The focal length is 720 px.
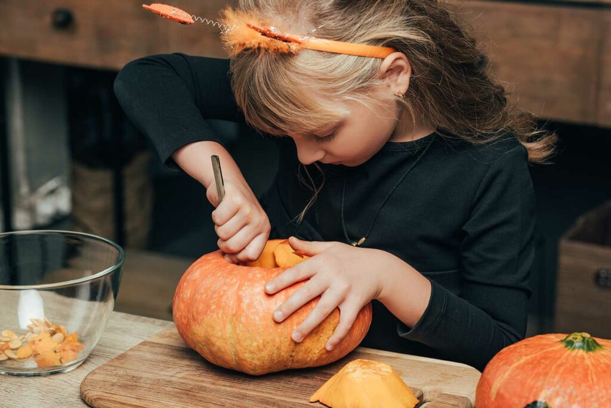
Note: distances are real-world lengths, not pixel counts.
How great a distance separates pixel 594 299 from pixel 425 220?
91cm

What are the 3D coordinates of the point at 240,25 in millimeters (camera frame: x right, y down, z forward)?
(-80, -220, 890)

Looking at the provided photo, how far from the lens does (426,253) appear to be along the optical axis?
1022 mm

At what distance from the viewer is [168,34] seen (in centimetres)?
194

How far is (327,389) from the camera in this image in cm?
72

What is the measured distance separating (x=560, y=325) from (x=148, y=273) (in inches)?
52.0

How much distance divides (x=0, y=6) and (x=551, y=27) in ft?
5.05

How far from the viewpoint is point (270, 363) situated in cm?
76

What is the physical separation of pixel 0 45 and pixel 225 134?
0.90m

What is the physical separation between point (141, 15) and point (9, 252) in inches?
47.9

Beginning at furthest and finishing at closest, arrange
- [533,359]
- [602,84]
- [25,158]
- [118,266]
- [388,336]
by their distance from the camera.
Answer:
[25,158], [602,84], [388,336], [118,266], [533,359]

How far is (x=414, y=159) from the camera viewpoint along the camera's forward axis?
3.38 ft

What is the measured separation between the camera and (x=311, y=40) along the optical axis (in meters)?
0.86

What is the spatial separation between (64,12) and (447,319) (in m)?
1.58

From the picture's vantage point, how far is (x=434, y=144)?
1034 millimetres

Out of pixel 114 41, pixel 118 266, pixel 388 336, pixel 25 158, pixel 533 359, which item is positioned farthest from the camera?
pixel 25 158

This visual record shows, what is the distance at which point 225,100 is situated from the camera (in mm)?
1213

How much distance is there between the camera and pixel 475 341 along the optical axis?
2.98 ft

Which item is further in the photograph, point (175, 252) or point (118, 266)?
point (175, 252)

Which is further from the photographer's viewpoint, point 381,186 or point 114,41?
point 114,41

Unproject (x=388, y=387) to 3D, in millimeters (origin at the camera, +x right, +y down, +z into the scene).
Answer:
(80, 177, 697)

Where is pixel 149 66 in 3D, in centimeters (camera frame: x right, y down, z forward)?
(-25, -22, 118)

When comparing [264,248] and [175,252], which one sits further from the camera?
[175,252]
